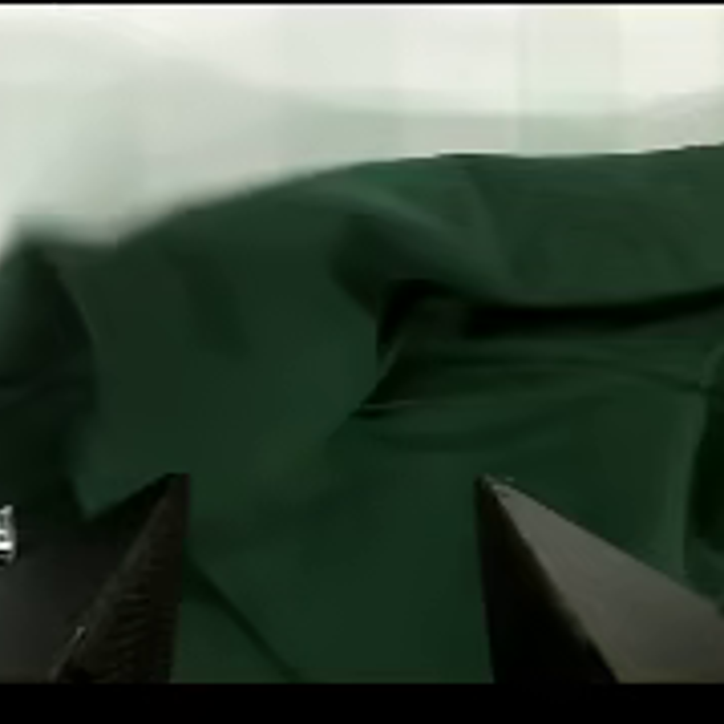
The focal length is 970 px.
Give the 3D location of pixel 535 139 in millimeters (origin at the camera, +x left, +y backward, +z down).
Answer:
(-56, -312, -71)

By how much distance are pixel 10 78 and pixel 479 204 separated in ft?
0.457

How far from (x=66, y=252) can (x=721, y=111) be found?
22.6cm

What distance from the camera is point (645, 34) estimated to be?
12.78 inches

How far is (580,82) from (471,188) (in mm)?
55

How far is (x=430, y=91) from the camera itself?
0.976 ft

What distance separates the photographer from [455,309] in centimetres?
29.9

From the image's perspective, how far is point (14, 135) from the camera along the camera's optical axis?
0.255 metres

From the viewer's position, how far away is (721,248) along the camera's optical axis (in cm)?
33.0

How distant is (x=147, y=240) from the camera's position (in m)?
0.269

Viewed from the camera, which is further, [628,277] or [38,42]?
[628,277]

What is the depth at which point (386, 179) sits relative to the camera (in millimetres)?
290

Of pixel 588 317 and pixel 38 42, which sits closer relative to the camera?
pixel 38 42

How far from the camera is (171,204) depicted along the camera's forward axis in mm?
271

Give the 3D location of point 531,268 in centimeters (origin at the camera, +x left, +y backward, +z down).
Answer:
(-5.3, -30.6, -2.9)

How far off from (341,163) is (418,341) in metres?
0.058

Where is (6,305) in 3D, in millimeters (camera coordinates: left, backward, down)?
(93, -252, -15)

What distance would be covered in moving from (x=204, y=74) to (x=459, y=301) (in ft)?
0.330

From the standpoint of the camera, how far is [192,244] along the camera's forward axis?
0.883ft
